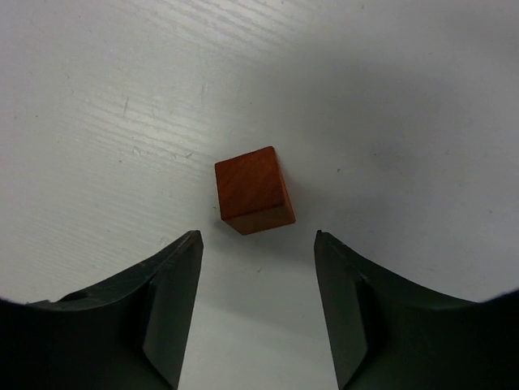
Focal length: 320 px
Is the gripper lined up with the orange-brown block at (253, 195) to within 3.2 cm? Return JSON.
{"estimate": true}

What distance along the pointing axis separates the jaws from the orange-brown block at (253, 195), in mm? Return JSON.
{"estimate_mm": 9}

